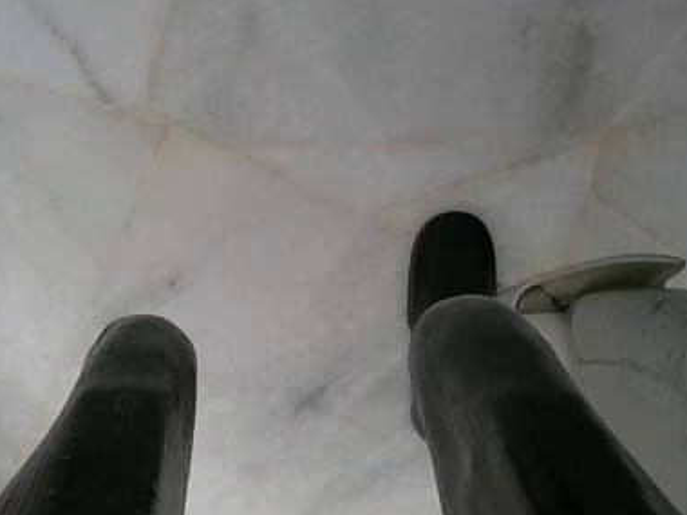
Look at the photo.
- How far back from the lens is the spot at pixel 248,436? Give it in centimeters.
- The camera is 64 centimeters from the spot at pixel 248,436.
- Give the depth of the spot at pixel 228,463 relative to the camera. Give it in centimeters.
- 64 centimeters.
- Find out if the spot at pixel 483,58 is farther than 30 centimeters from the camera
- Yes
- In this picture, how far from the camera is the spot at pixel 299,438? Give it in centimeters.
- 64 centimeters or so.
